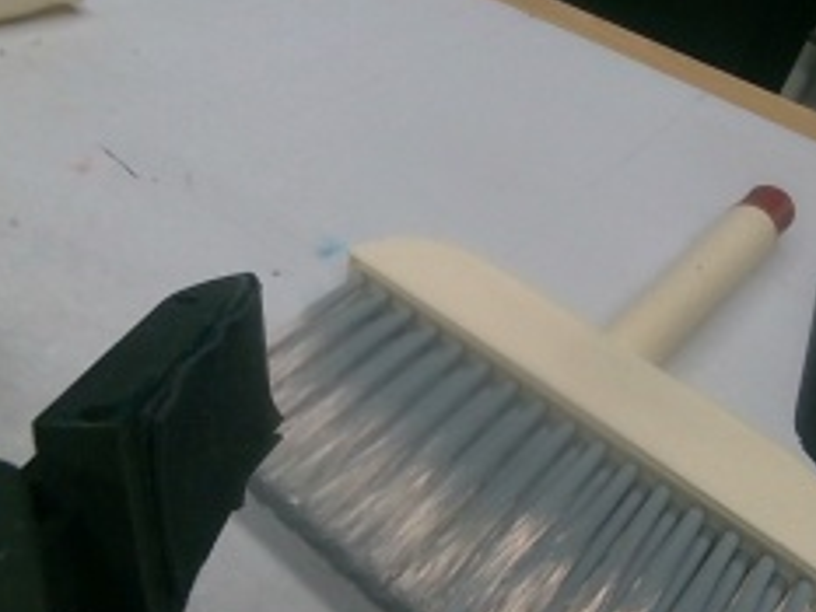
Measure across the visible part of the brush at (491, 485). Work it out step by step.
True span: about 12.9 cm
Edges: (281, 515), (774, 446)
Span in the image = sqrt((774 - 281)^2 + (515 - 446)^2) = 498 px
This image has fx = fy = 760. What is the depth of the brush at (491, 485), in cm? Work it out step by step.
Distance = focal length * true span / span in the image = 760 * 12.9 / 498 = 19.7 cm
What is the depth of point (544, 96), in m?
0.393
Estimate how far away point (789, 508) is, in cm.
19.1
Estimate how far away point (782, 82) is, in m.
1.641
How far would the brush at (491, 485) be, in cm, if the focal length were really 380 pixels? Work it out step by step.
Distance = focal length * true span / span in the image = 380 * 12.9 / 498 = 9.8 cm
